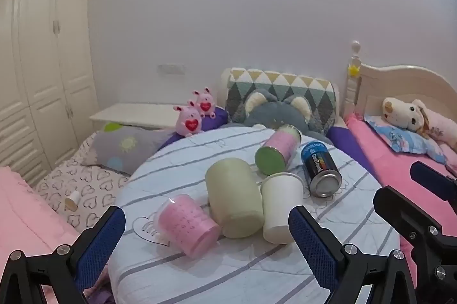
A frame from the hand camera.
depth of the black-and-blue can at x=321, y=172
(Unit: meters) 0.30 meters or so.
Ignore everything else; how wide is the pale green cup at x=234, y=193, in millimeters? roughly 72 millimeters
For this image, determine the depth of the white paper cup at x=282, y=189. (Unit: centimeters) Looks like 26 centimeters.
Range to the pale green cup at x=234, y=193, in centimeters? It's 26 centimeters away.
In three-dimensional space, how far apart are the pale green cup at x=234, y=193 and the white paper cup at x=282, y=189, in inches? The distance is about 3 inches.
